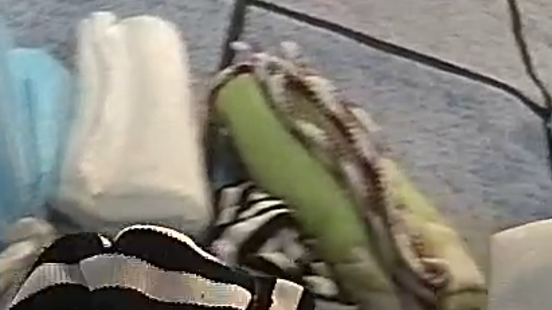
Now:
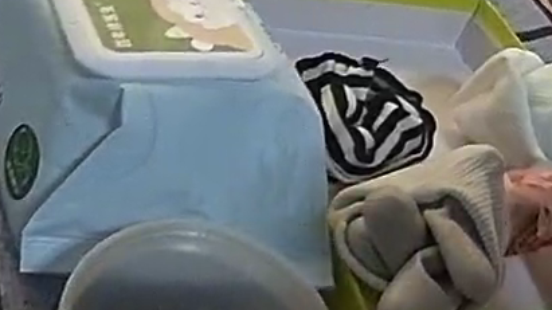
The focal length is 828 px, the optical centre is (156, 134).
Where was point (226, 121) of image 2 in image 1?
out of view
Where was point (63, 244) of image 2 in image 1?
out of view
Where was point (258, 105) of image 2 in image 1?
out of view
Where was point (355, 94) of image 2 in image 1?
out of view
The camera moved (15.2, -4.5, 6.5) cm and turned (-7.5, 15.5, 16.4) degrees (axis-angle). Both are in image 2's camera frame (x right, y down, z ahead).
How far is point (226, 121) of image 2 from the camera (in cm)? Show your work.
Same point in image 1: out of view, so can't triangulate
Estimated depth: about 23.9 cm
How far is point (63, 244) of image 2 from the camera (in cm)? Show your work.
Same point in image 1: out of view, so can't triangulate
Estimated depth: about 23.0 cm
